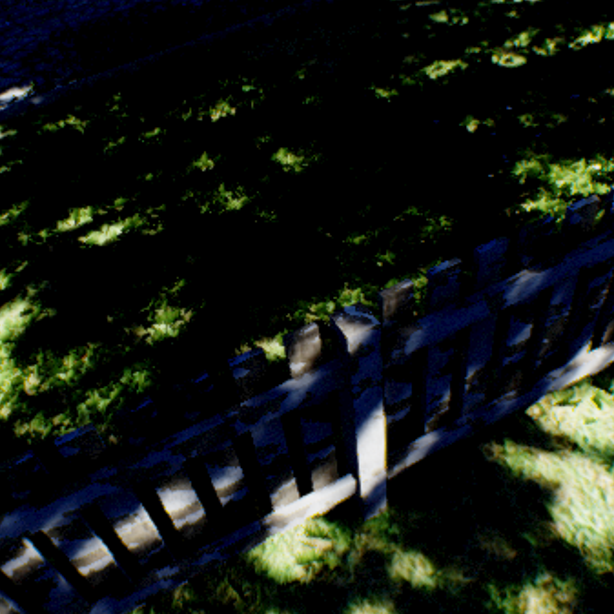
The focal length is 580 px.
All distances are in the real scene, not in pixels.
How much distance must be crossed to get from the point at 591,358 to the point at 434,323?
1.21 m

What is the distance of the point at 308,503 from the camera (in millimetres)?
2614

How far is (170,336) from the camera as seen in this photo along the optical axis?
365 cm

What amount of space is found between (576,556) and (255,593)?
134 centimetres

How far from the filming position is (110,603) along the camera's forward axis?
7.81ft

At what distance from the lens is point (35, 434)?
130 inches

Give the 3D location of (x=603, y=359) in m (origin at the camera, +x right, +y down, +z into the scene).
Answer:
(1.38, 0.23, 3.07)

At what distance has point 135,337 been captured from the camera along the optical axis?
3.74m

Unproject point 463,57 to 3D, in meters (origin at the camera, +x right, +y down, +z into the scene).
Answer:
(1.52, -2.51, 5.90)

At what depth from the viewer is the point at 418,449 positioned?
2.76m

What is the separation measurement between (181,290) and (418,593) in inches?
87.3

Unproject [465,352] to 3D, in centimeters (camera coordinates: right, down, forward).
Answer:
(62, 17, 253)

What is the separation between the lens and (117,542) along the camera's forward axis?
2768 mm

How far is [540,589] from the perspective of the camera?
2.64m

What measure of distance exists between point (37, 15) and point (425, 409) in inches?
381

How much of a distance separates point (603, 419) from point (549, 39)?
14.2ft

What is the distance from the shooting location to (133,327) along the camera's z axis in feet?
12.5
